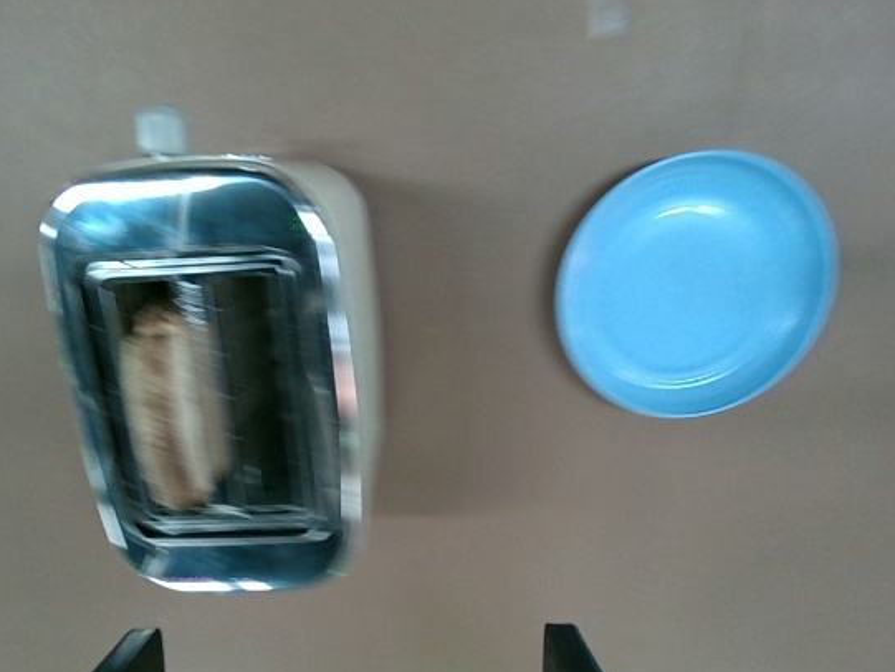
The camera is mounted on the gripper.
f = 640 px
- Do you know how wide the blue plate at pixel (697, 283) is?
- About 8.0 inches
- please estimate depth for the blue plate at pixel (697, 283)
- About 19.0 inches
